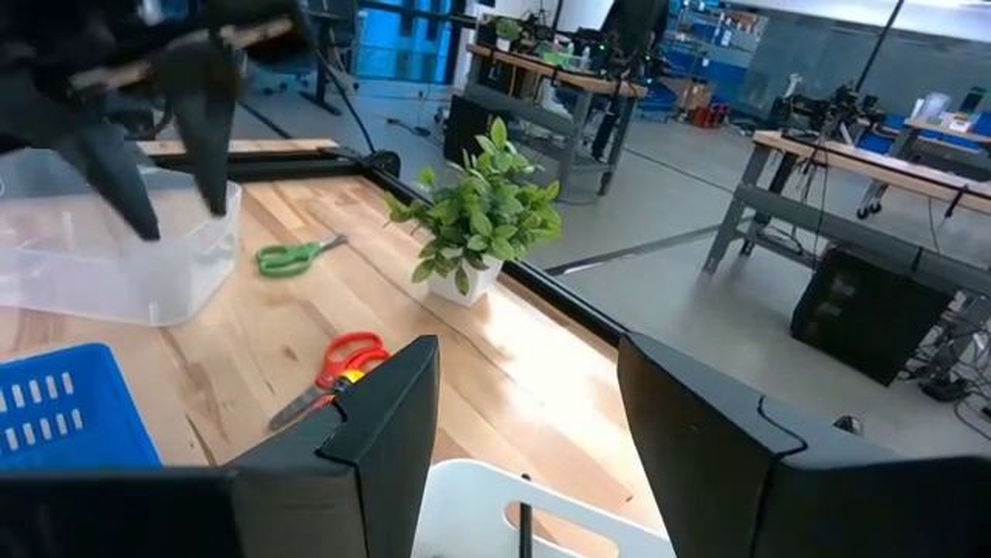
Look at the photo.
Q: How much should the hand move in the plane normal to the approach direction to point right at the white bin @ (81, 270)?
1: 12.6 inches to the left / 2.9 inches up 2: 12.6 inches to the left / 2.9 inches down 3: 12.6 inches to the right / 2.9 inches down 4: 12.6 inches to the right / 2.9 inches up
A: 2
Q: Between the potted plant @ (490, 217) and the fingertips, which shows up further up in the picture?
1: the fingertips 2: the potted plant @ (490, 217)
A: 2
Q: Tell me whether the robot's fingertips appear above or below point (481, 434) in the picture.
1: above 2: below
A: 1
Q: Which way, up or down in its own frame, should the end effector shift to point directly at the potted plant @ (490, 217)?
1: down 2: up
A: 1
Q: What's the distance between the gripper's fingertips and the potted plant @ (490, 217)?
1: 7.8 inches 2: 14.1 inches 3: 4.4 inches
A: 2
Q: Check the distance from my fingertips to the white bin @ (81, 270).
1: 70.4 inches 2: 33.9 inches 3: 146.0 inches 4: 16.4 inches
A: 4
